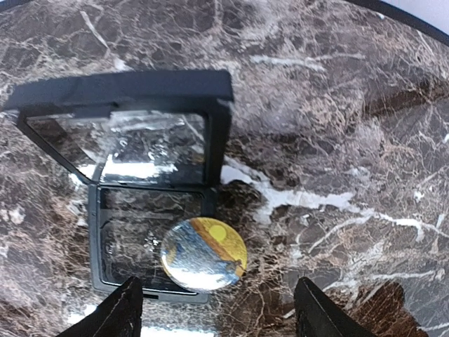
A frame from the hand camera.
Where should a text box go to avoid covering the open black case near (151, 210), right or left?
[A] left
[B] right
Answer: B
Where, right or left, would the open black case near (151, 210) be in a top-bottom flipped copy of the picture?
[A] right
[B] left
Answer: B
